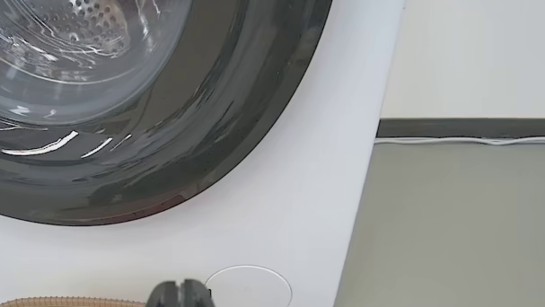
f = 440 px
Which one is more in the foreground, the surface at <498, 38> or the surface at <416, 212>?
The surface at <416, 212>.
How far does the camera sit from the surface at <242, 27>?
0.375 metres.
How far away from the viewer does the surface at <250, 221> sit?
0.505 metres.
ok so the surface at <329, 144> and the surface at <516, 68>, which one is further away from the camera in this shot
The surface at <516, 68>.
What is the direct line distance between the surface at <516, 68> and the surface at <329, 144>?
0.746 metres.
